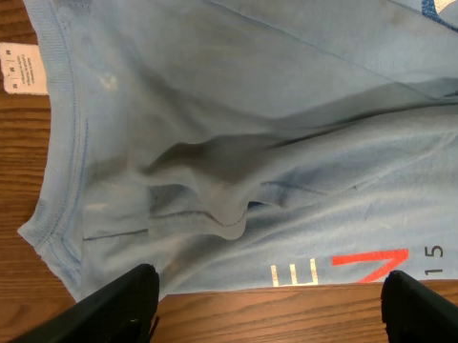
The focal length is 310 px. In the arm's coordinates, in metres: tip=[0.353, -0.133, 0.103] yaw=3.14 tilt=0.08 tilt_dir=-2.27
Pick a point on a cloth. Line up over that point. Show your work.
Cloth: at (281, 155)
Spot straight below the gripper: (263, 166)
Gap right in the image ≈ 0.011 m
Gap up in the image ≈ 0.007 m
Image right, in the arm's axes = (cos(yaw), sin(yaw)) = (cos(3.14), sin(3.14)) = (-1.000, 0.002)
Image up, in the arm's axes = (-sin(yaw), cos(yaw)) = (-0.002, -1.000)
Move = gap right * image right + gap up * image up = 0.011 * (-1.000, 0.002) + 0.007 * (-0.002, -1.000) = (-0.011, -0.007) m
Target = tip + move = (0.353, -0.133) + (-0.011, -0.007) = (0.342, -0.140) m
Length of the move = sqrt((-0.011)^2 + (-0.007)^2) = 0.013 m
Lined up before the move (within 0.02 m)? 0.013 < 0.02, so yes
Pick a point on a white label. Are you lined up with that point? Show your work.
White label: at (22, 68)
Spot straight below the gripper: (263, 166)
Gap right in the image ≈ -0.132 m
Gap up in the image ≈ 0.055 m
Image right, in the arm's axes = (cos(yaw), sin(yaw)) = (cos(3.14), sin(3.14)) = (-1.000, 0.002)
Image up, in the arm's axes = (-sin(yaw), cos(yaw)) = (-0.002, -1.000)
Move = gap right * image right + gap up * image up = -0.132 * (-1.000, 0.002) + 0.055 * (-0.002, -1.000) = (0.132, -0.055) m
Target = tip + move = (0.353, -0.133) + (0.132, -0.055) = (0.485, -0.188) m
Length of the move = sqrt(0.132^2 + (-0.055)^2) = 0.143 m
Lined up (within 0.02 m)? 0.143 >= 0.02, so no
